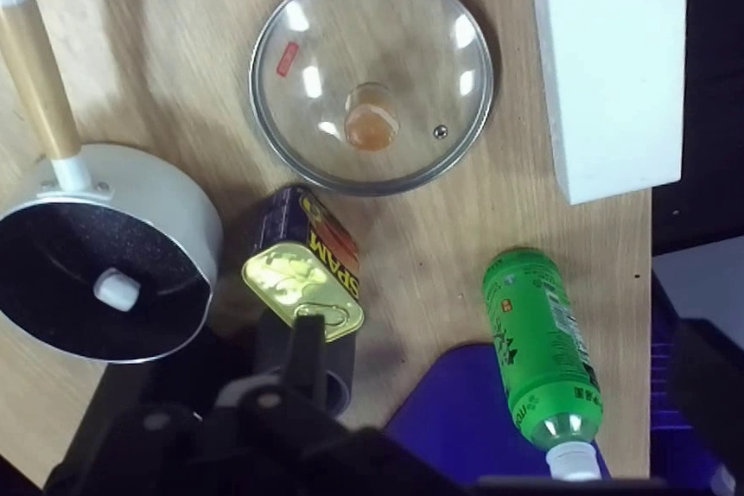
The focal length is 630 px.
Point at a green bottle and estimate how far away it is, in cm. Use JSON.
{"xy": [550, 386], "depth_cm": 42.8}
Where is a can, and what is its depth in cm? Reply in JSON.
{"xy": [301, 270], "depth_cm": 44.1}
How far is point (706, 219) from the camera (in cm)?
147.2
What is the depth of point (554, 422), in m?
0.42
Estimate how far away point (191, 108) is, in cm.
45.1
